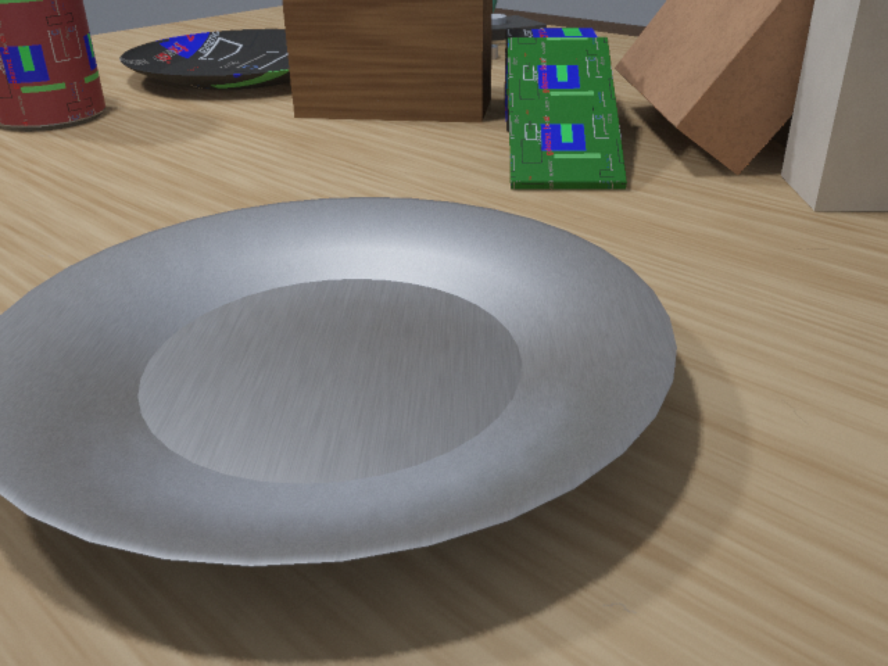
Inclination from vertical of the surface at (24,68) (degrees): 0
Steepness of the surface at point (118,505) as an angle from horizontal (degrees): 23
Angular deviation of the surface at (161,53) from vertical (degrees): 63
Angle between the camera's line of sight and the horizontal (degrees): 30
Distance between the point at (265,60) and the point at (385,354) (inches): 20.1
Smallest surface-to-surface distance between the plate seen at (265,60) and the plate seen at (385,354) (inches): 11.0
